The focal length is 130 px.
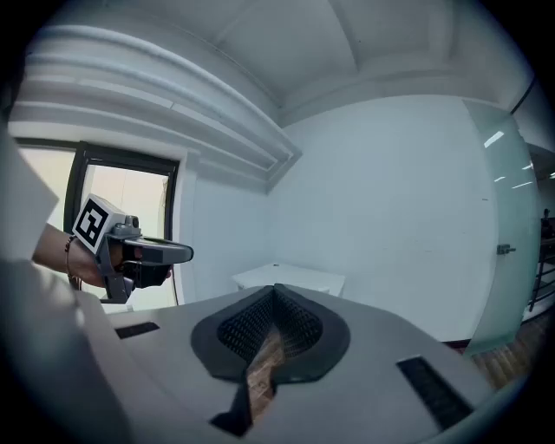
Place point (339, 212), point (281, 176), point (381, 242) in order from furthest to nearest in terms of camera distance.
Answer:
1. point (281, 176)
2. point (339, 212)
3. point (381, 242)

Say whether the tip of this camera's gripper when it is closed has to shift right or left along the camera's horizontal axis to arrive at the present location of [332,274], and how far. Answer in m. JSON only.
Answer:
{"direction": "right", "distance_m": 0.509}

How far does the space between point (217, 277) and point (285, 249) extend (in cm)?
79.7

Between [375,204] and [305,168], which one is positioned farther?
[305,168]

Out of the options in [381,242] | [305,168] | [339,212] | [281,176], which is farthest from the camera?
[281,176]

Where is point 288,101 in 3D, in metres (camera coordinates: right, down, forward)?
(0.168, -1.797, 1.597)

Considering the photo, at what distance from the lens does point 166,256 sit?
0.520ft

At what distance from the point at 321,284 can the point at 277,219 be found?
36.10 inches

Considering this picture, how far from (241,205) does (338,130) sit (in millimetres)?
1336

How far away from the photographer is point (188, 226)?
91.3cm

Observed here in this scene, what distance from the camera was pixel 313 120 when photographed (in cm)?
133.8

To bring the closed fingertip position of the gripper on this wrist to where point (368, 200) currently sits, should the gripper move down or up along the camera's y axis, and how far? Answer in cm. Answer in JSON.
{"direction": "up", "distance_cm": 22.0}

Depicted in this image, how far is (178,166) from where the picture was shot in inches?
40.98

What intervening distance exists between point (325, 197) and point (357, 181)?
340 millimetres

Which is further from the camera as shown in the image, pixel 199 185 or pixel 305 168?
pixel 305 168

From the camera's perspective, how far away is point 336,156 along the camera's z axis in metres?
1.194

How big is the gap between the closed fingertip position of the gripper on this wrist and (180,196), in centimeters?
108.9

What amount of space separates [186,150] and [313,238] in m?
1.447

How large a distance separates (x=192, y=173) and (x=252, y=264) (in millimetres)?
1130

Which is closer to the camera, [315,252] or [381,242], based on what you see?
[381,242]

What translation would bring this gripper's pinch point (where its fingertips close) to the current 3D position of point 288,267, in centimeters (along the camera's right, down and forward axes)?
(12.2, 44.7, 121.0)

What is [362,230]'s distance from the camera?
3.407 feet

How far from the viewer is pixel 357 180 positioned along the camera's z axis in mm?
1073

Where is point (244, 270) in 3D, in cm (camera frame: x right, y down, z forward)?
(-36.1, 56.4, 138.8)

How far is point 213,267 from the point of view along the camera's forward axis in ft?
3.666

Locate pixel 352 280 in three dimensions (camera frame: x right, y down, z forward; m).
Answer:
(0.696, 0.565, 1.054)

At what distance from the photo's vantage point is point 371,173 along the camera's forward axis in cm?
99.8
